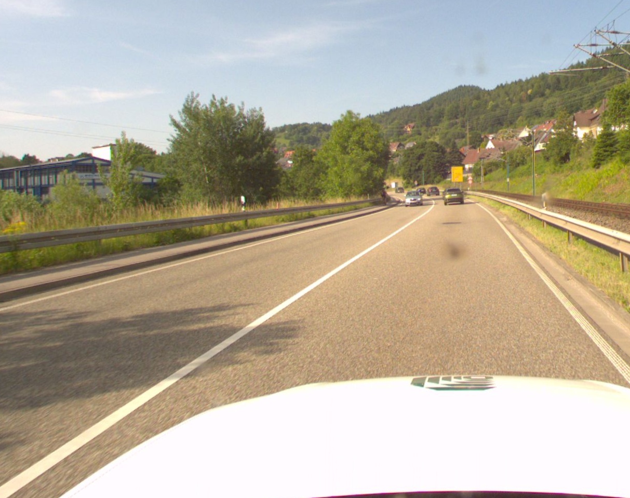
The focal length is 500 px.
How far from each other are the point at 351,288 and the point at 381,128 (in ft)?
189

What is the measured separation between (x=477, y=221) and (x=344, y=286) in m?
13.9

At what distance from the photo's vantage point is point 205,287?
28.2 ft

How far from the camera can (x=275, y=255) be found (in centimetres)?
1247

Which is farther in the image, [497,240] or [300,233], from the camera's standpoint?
[300,233]

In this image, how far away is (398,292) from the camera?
7.29 meters

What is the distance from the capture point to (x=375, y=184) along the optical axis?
166 feet

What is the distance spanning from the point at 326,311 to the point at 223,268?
4.63m

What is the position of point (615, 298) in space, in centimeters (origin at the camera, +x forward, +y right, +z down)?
(575, 375, 67)

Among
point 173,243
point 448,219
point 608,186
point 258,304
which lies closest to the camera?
point 258,304

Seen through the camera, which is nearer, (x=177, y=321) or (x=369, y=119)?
(x=177, y=321)

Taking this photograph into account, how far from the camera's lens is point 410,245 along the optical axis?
517 inches

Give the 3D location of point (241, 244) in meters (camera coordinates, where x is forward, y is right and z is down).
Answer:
(15.79, -1.95, -0.19)

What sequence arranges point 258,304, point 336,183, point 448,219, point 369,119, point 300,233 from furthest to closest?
point 369,119, point 336,183, point 448,219, point 300,233, point 258,304

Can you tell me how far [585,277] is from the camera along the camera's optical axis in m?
7.13

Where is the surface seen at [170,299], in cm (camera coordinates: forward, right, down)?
(781, -186, 64)

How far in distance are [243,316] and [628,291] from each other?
4.77 meters

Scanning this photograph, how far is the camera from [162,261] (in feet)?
40.4

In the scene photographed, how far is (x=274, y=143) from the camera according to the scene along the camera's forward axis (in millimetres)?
59806

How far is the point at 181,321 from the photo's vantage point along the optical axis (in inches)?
253

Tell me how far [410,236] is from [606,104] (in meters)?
63.2

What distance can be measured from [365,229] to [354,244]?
17.8 feet

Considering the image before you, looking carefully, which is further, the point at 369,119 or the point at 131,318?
the point at 369,119
